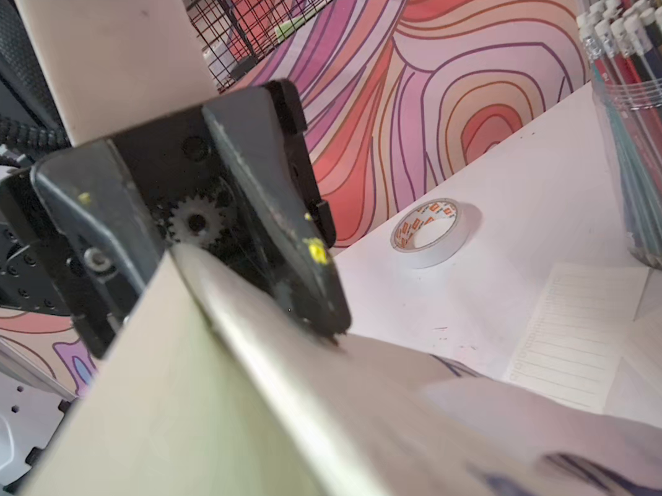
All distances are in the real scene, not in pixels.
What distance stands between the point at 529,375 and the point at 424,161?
0.401m

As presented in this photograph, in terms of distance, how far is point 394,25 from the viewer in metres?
0.574

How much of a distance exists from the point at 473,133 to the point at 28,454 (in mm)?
657

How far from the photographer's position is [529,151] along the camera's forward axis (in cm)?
54.0

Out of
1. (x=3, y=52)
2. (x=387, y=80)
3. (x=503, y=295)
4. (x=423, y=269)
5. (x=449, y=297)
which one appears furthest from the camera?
(x=387, y=80)

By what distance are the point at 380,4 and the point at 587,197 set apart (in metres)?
0.344

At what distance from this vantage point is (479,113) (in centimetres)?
64.1

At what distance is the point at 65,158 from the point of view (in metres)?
0.114

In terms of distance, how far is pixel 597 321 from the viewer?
325 millimetres

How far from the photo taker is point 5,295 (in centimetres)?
24.3

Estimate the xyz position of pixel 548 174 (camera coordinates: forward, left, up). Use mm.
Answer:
(487, -252, 79)

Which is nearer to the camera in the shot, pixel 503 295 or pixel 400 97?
pixel 503 295

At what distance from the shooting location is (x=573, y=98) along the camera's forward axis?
0.574 meters

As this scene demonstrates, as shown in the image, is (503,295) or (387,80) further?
(387,80)

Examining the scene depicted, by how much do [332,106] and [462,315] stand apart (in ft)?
1.125

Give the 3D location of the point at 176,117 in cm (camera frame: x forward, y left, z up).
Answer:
(13.2, 4.8, 3.8)

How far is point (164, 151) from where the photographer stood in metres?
0.133

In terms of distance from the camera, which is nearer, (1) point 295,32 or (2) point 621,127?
(2) point 621,127

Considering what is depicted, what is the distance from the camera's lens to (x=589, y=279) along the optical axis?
35.6 cm

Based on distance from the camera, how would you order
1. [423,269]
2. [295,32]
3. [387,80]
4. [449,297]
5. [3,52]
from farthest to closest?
1. [387,80]
2. [295,32]
3. [423,269]
4. [449,297]
5. [3,52]

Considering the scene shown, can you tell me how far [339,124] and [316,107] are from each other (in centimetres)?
3.9

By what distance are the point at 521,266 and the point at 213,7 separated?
44.7cm

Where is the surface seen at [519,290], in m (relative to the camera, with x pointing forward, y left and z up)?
(0.391, -0.177, -0.038)
